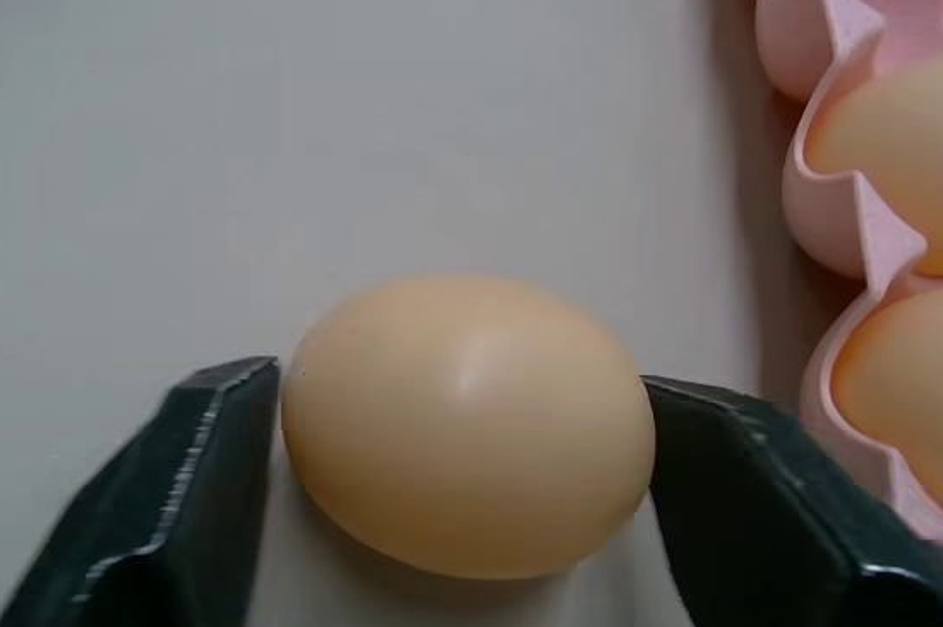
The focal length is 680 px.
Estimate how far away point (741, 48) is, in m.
0.162
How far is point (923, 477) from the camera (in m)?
0.094
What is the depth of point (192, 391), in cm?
8.0
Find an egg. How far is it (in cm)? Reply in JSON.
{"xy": [470, 425], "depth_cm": 7.6}
